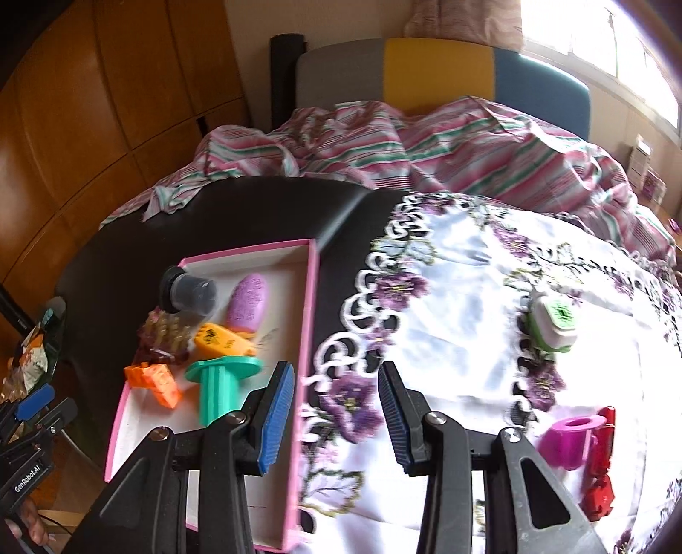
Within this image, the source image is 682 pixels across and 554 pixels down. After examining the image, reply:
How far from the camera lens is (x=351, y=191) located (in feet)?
1.426

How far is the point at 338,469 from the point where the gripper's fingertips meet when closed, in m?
0.100

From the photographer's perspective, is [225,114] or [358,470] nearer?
[358,470]

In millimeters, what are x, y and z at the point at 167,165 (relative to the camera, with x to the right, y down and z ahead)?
(-758, -595, 894)

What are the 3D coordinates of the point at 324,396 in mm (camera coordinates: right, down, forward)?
(-9, 82, 207)

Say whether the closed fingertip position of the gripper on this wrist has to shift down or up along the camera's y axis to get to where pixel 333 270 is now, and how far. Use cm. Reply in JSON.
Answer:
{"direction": "up", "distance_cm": 6.8}

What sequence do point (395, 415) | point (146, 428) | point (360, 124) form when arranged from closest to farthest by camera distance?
point (395, 415) < point (146, 428) < point (360, 124)

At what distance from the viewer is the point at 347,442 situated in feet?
0.594

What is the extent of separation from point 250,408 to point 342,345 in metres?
0.158

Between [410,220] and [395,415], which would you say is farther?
[410,220]

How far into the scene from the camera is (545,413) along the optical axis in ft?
0.547

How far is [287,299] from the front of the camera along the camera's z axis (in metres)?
0.279

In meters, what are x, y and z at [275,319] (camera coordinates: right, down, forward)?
(-0.061, 0.023, 0.263)

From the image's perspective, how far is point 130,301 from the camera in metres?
0.335

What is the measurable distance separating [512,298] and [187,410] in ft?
1.194

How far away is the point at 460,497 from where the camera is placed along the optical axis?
0.138 ft

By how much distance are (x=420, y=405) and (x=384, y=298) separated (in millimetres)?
192

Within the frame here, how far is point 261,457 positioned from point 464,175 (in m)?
0.621

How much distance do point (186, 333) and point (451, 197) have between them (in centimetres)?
43.0

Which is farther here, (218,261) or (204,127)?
(204,127)

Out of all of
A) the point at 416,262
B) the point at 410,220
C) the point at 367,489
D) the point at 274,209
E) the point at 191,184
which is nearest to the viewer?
the point at 367,489

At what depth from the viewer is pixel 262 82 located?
1031 mm

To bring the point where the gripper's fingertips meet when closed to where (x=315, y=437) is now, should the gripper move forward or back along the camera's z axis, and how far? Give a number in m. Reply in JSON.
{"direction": "forward", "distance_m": 0.056}

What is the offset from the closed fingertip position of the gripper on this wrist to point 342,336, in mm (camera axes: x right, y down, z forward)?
(5, -1, 116)

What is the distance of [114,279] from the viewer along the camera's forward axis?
0.390m

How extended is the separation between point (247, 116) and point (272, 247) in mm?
1399

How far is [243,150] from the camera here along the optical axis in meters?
0.621
